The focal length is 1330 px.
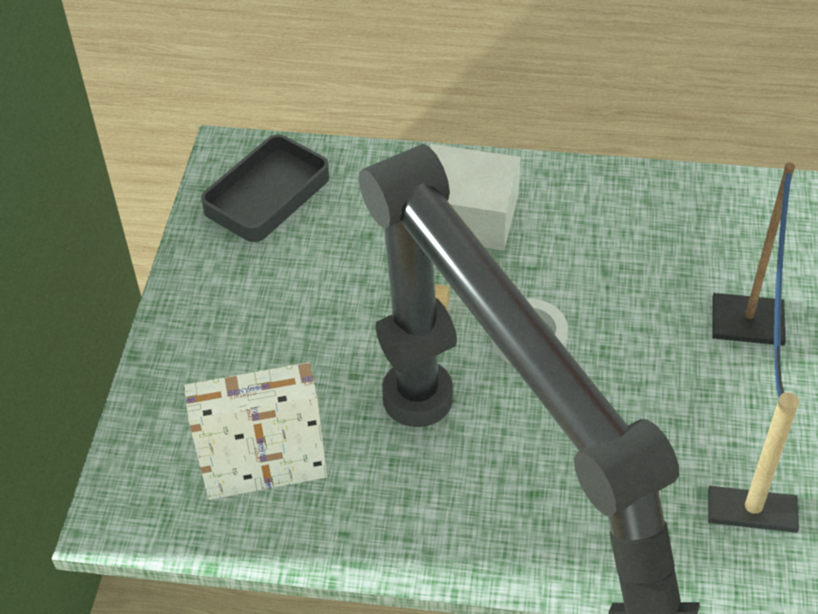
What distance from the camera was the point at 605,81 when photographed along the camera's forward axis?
341.9 centimetres

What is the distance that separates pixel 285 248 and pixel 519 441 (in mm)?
496

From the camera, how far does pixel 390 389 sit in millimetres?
1826

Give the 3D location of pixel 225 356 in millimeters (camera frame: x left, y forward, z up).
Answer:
(263, 1914, -70)

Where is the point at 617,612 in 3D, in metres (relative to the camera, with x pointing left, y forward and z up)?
(-0.226, 1.447, -0.331)

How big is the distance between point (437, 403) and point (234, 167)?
0.565 metres

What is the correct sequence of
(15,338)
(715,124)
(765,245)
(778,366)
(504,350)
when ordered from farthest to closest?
(715,124) → (15,338) → (765,245) → (778,366) → (504,350)

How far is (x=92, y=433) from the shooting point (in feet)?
7.893

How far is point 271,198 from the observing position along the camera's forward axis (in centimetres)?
211.2

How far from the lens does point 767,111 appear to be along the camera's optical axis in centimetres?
333.3

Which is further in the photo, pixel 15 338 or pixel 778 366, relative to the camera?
pixel 15 338

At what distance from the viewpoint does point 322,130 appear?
3.321 m

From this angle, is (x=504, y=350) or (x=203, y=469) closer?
(x=504, y=350)

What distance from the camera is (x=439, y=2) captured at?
3.642m

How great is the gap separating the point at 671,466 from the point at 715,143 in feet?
6.659

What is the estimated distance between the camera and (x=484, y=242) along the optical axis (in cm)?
202.9

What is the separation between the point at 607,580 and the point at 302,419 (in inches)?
17.01
